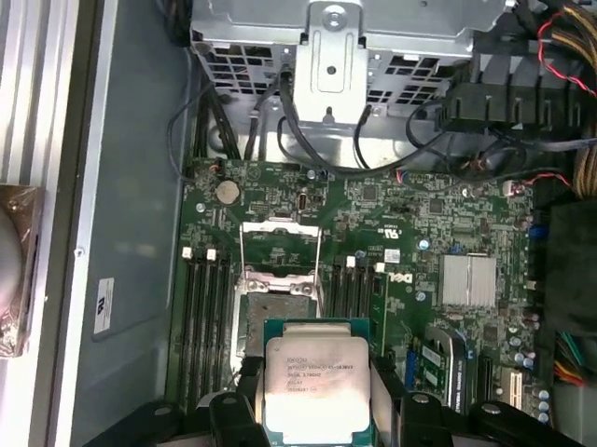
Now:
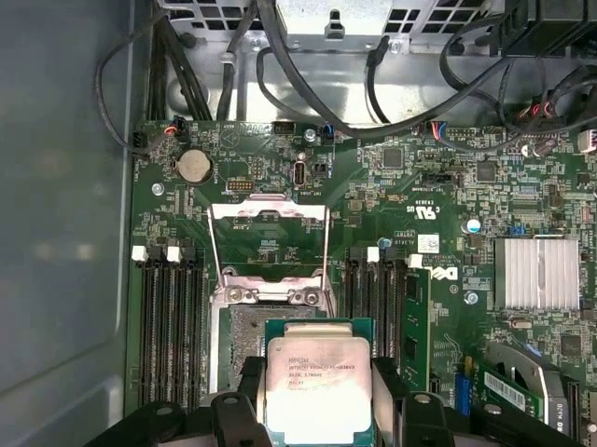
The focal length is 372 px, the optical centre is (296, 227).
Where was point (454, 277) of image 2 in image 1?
[409, 280]
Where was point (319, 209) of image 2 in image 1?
[315, 229]
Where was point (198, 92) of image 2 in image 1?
[231, 137]
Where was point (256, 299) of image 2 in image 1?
[267, 289]
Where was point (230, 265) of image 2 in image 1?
[249, 264]
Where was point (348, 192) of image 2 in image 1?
[336, 216]
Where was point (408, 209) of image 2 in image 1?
[378, 230]
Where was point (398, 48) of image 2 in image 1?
[379, 112]
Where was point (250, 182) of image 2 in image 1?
[266, 205]
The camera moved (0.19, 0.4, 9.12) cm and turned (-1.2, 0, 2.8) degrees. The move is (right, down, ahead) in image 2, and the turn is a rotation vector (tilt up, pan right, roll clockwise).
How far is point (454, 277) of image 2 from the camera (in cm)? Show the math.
Same point in image 1: (409, 280)
Lens distortion: small
With the camera's turn undone = (409, 280) rotated by (1.2, 0, -2.8) degrees = (411, 267)
Parallax in x = 411 - 454 = -43 px
Pixels from centre = 411 - 296 = 115 px
Depth = (focal length * move right - pixels from centre * move ahead) / parallax = (372 * 0.19 - 115 * 9.12) / (-43) = (70.68 - 1048.8) / (-43) = -978.12 / (-43) = 22.7 cm
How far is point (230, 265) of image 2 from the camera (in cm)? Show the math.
Same point in image 1: (249, 264)
Lens distortion: small
With the camera's turn undone = (249, 264) rotated by (1.2, 0, -2.8) degrees = (251, 258)
Parallax in x = 251 - 230 = 21 px
Pixels from centre = 251 - 296 = -45 px
Depth = (focal length * move right - pixels from centre * move ahead) / parallax = (372 * 0.19 - (-45) * 9.12) / 21 = (70.68 - (-410.4)) / 21 = 481.08 / 21 = 22.9 cm
